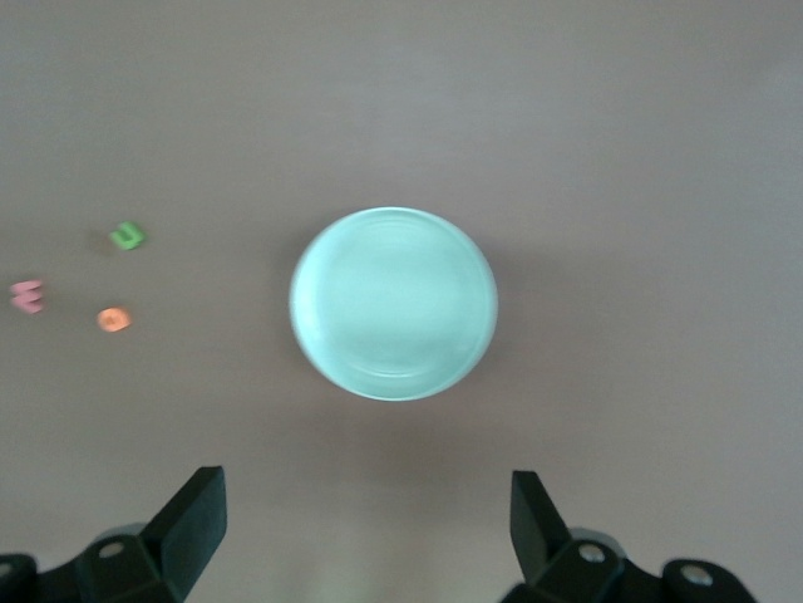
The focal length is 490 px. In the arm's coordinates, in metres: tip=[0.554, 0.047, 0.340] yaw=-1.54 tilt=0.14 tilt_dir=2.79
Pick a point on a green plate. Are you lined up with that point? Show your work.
Green plate: at (393, 302)
Going straight down, the gripper lands at: (407, 281)
Error right in the picture ≈ -0.015 m
Error up in the picture ≈ -0.022 m
Picture right, in the arm's axes = (cos(yaw), sin(yaw)) = (cos(-1.54), sin(-1.54)) = (0.031, -1.000)
Picture up, in the arm's axes = (-sin(yaw), cos(yaw)) = (1.000, 0.031)
Move = error right × picture right + error up × picture up = -0.015 × (0.031, -1.000) + (-0.022) × (1.000, 0.031) = (-0.022, 0.014) m
Target = tip + move = (0.554, 0.047) + (-0.022, 0.014) = (0.532, 0.061) m
Length of the move = √((-0.022)² + 0.014²) = 0.026 m
Lined up (within 0.02 m)? 0.026 ≥ 0.02, so no
